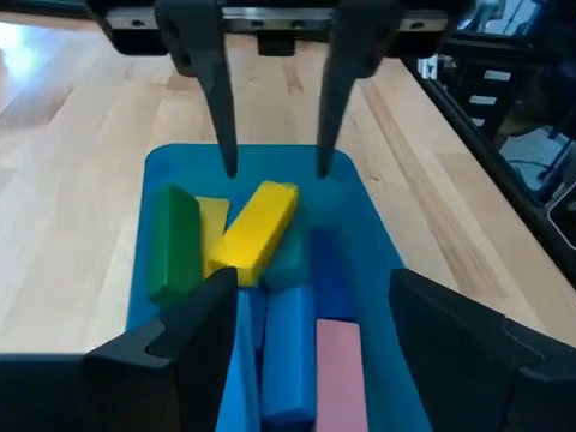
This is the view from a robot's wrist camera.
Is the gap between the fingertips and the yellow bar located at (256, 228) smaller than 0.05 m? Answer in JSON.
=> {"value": false}
